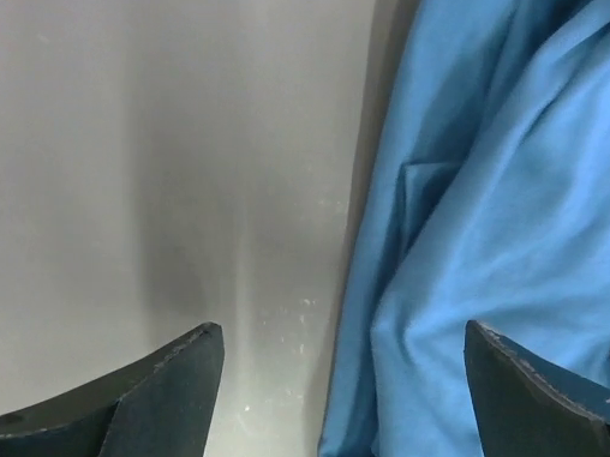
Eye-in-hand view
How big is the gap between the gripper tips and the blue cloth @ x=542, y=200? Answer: 8.2 cm.
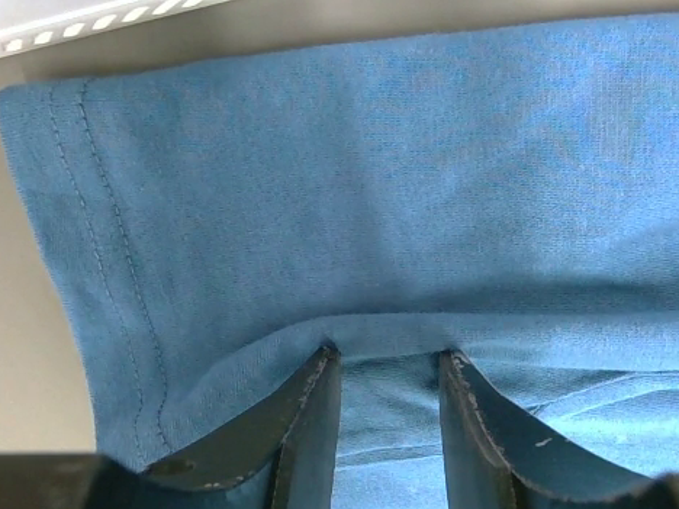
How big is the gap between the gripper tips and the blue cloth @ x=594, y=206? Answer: 6.4 cm.
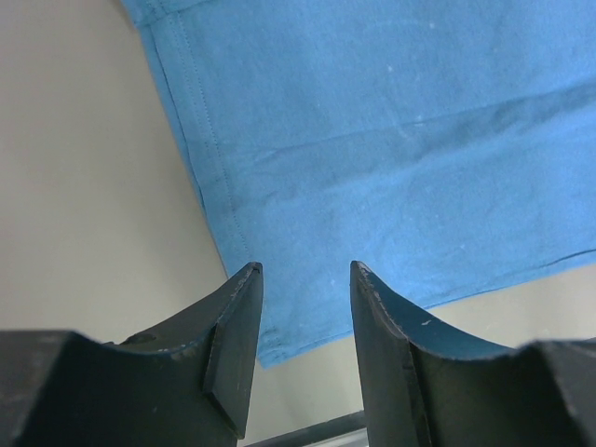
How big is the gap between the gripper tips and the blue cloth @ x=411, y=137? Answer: 13.6 cm.
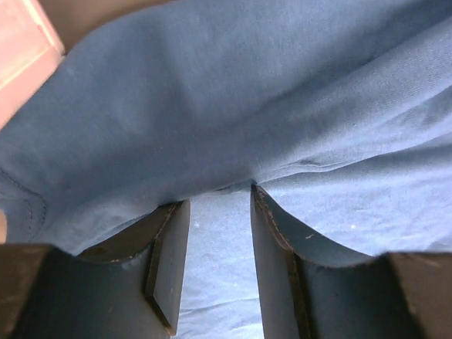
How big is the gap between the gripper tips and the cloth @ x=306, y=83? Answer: 6.6 cm.
